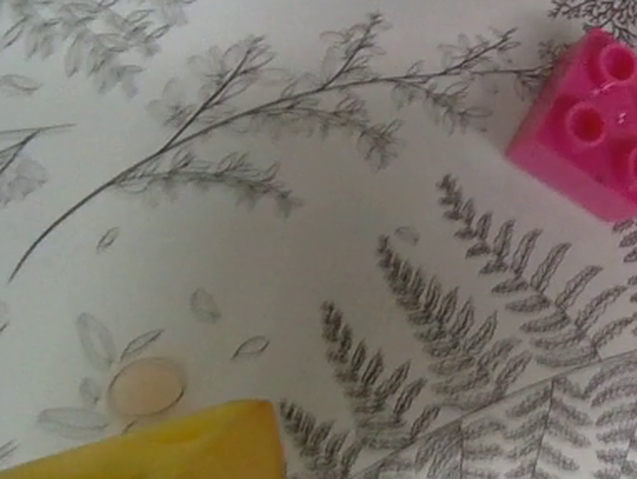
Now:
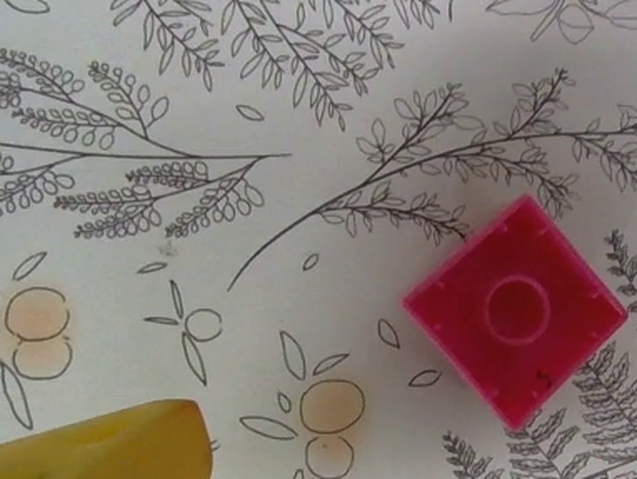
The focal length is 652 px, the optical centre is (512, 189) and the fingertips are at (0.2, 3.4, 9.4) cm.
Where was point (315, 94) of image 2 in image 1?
[96, 57]
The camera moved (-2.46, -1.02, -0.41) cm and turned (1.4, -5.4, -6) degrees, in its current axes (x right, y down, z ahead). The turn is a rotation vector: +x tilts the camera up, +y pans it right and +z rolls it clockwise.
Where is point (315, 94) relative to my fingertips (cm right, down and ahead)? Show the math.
In image 1: (96, 57)
Lens distortion: small
Corrected for the turn = (96, 57) rotated by (-1.4, 5.4, 6) degrees = (194, 43)
Parallax in x = 194 − 315 = -121 px
Pixels from centre = 194 − 512 = -318 px
Depth = (focal length × move right − pixels from centre × move ahead) ÷ parallax = (652 × (-2.46) − (-318) × (-0.41)) ÷ (-121) = (-1603.92 − 130.38) ÷ (-121) = -1734.3 ÷ (-121) = 14.3 cm
Right of the camera = (x − centre x) × depth ÷ focal length = (315 − 512) × 14.3 ÷ 652 = -4.3 cm
Down from the camera = (y − centre y) × depth ÷ focal length = (94 − 189) × 14.3 ÷ 652 = -2.1 cm
Offset = (right, down, depth) − fingertips = (-4.3, -2.1, 14.3) − (0.2, 3.4, 9.4) = (-4.5, -5.5, 4.9) cm
Between the fingers? no
